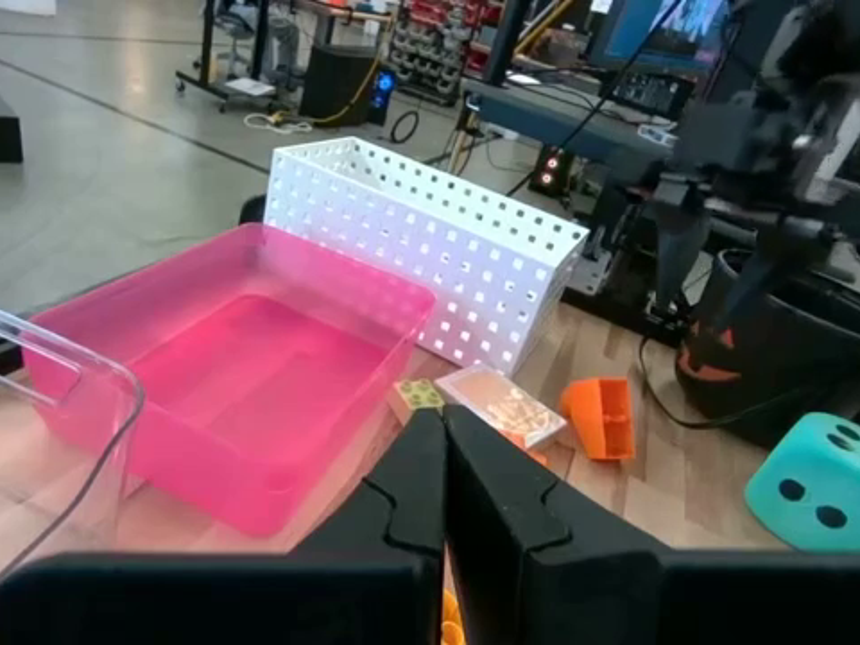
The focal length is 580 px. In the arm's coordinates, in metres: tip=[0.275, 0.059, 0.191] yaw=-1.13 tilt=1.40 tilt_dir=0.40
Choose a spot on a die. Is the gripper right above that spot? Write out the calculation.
Die: at (835, 484)
Going straight down, the gripper lands: below the image
Error right in the image ≈ 0.344 m
Error up in the image ≈ 0.206 m
Image right, in the arm's axes = (cos(yaw), sin(yaw)) = (cos(-1.13), sin(-1.13)) = (0.427, -0.904)
Image up, in the arm's axes = (-sin(yaw), cos(yaw)) = (0.904, 0.427)
Move = error right × image right + error up × image up = 0.344 × (0.427, -0.904) + 0.206 × (0.904, 0.427) = (0.333, -0.223) m
Target = tip + move = (0.275, 0.059) + (0.333, -0.223) = (0.608, -0.164) m
Distance to move = √(0.333² + (-0.223)²) = 0.401 m
Lined up (within 0.02 m)? 0.401 ≥ 0.02, so no
